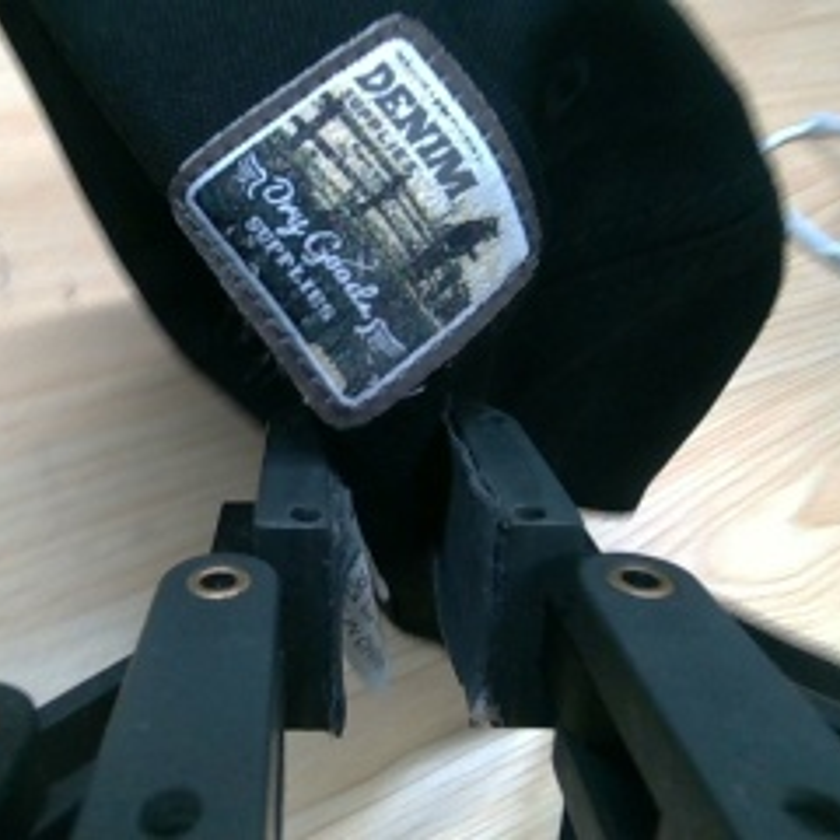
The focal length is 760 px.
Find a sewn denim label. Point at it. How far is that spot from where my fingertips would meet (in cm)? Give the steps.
Where the fingertips would meet: at (373, 470), depth ~ 11.4 cm
Sewn denim label: at (355, 218), depth ~ 8.2 cm
Ahead = object depth - fingertip depth = 8.2 - 11.4 = -3.2 cm
Right of the fingertips ~ -0.5 cm
Down from the fingertips ~ -2.9 cm
Straight-line distance = sqrt(ahead**2 + right**2 + down**2) = sqrt((-3.2)**2 + (-0.5)**2 + (-2.9)**2) = 4.3 cm
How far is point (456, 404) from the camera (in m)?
0.107
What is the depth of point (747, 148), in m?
0.091
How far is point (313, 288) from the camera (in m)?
0.083
